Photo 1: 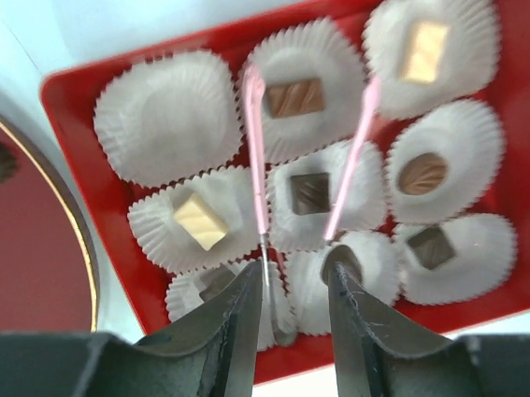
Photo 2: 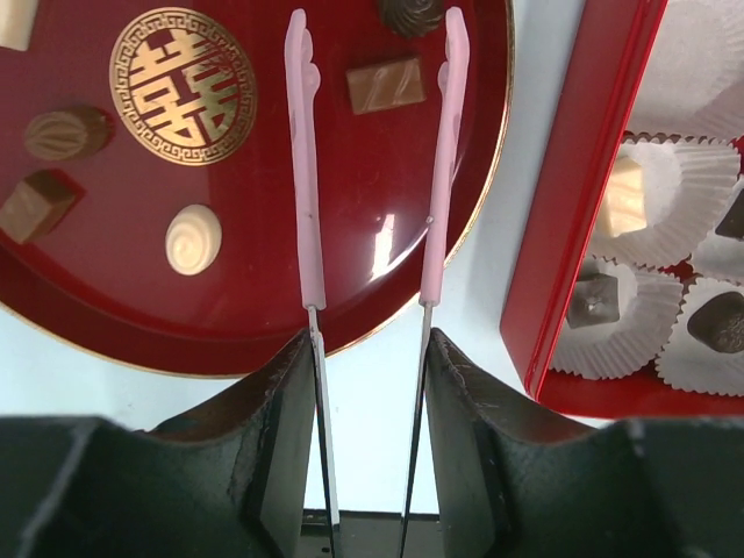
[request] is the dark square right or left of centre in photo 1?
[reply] Right
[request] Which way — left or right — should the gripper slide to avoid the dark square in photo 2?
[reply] Left
